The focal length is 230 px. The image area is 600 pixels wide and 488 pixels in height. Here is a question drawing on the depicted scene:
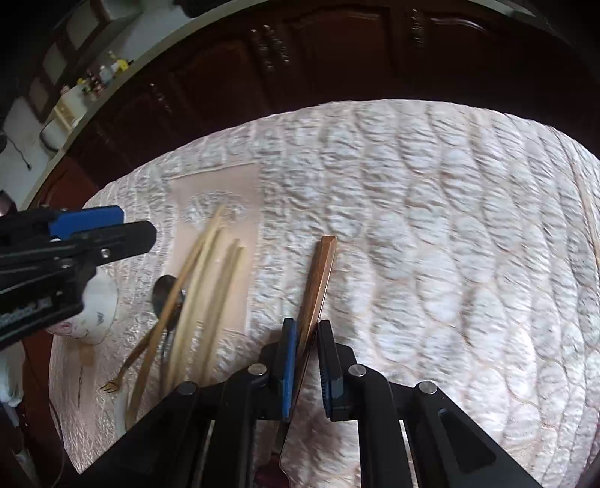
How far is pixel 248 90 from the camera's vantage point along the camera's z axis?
21.85 inches

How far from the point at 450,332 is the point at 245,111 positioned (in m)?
0.807

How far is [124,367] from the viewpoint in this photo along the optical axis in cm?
14.9

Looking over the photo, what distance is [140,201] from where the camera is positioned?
212 mm

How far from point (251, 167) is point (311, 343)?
134mm

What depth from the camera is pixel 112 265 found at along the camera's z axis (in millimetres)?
225

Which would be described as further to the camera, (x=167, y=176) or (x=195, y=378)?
(x=167, y=176)

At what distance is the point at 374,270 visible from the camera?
0.441 feet

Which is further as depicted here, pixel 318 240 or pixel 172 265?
pixel 172 265

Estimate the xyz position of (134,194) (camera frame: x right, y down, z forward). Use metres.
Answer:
(-0.206, -0.086, 0.214)

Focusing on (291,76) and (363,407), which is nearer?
(363,407)

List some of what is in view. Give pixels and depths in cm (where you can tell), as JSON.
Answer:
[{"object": "chopsticks", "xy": [203, 270], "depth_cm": 16.9}, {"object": "brown wooden-handled utensil", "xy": [319, 278], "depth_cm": 13.8}, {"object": "thin gold fork", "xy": [135, 351], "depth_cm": 15.5}, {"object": "white patterned dish", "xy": [94, 312]}]

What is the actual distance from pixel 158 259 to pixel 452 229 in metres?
0.248

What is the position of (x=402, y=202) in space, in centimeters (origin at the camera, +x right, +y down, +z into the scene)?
(6.3, -4.0, 13.5)

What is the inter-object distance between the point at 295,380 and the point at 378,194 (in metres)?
0.123

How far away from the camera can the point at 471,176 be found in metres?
0.116

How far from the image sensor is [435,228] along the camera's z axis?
12.7 cm

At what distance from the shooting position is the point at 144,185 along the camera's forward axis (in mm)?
206
